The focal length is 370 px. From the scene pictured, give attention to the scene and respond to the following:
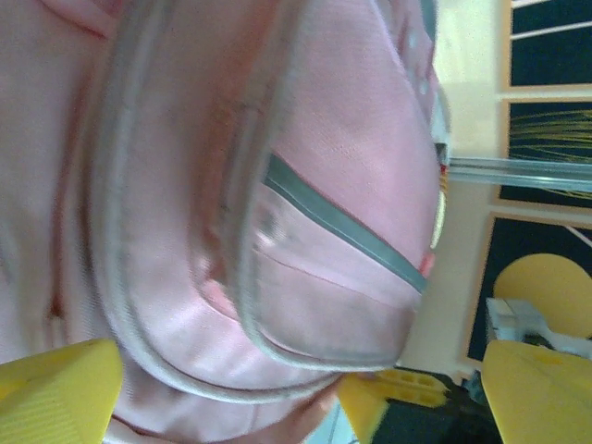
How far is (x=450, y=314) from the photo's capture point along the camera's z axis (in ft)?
2.543

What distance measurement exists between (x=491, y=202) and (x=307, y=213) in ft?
2.691

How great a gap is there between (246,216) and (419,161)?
0.410 ft

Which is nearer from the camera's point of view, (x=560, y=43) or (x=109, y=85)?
(x=109, y=85)

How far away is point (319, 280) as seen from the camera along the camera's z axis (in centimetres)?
13.9

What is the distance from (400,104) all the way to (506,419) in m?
0.125

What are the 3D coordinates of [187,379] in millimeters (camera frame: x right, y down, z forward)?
(-39, 57, 134)

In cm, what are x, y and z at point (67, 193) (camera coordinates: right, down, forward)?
(-6.3, -0.8, 10.1)

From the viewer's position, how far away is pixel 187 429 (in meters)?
0.158

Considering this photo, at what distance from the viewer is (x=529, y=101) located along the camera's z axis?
598mm

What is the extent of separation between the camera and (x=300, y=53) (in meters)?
0.106

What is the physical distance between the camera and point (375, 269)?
17.1 centimetres

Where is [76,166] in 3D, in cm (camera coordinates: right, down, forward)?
(-6.0, -1.6, 10.0)

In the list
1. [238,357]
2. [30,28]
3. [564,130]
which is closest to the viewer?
[30,28]

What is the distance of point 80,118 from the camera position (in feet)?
0.325

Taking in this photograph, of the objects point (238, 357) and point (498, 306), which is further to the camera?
point (498, 306)

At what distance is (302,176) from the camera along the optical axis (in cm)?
11.6

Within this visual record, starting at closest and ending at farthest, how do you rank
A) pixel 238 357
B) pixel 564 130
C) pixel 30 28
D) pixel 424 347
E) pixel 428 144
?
pixel 30 28
pixel 238 357
pixel 428 144
pixel 564 130
pixel 424 347

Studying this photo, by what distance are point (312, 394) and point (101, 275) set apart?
0.174m

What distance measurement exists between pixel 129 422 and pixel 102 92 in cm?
11.5

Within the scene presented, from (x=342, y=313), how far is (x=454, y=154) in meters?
0.797

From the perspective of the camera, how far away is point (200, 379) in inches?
5.52

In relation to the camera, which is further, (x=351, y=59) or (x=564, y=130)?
(x=564, y=130)
